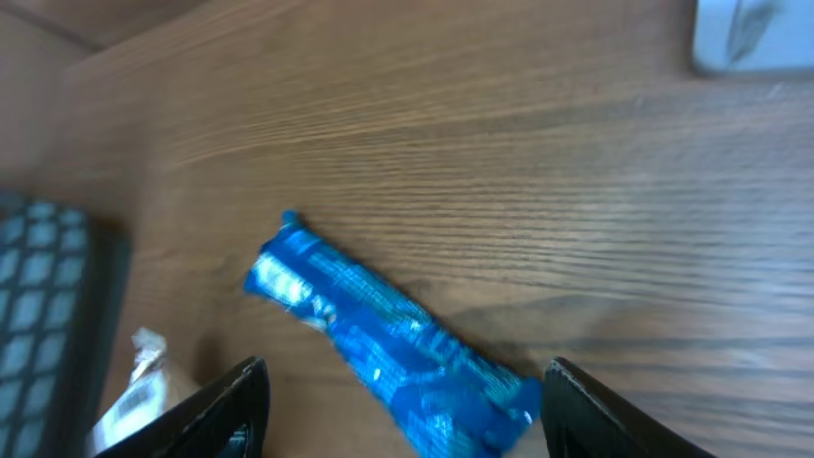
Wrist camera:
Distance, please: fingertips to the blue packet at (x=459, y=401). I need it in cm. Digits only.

10.3

